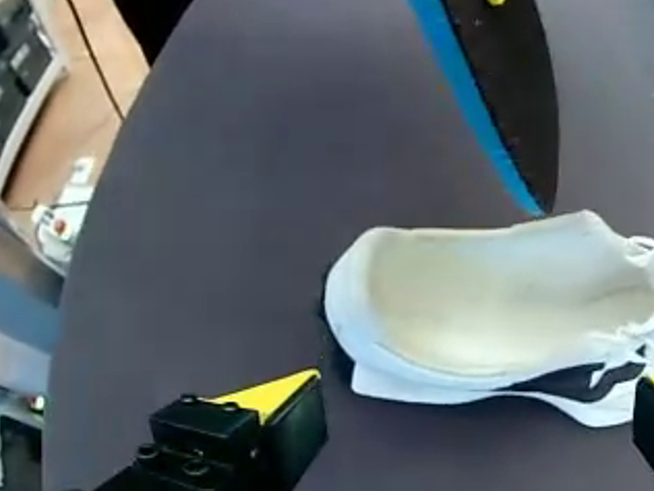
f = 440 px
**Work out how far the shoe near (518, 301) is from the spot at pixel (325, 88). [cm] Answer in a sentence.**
A straight line from the shoe near (518, 301) to the spot at pixel (325, 88) would be 26.2 centimetres long.

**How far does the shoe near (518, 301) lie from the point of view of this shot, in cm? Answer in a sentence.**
Looking through the camera, the shoe near (518, 301) is about 22.2 centimetres away.

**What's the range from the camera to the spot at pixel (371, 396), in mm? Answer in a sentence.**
In camera coordinates, the spot at pixel (371, 396) has a depth of 268 millimetres.

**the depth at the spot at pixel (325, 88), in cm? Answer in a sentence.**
The spot at pixel (325, 88) sits 38.4 centimetres from the camera.

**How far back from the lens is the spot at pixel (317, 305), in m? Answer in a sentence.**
Seen from the camera, the spot at pixel (317, 305) lies at a depth of 0.299 metres.

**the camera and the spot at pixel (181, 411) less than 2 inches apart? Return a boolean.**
False

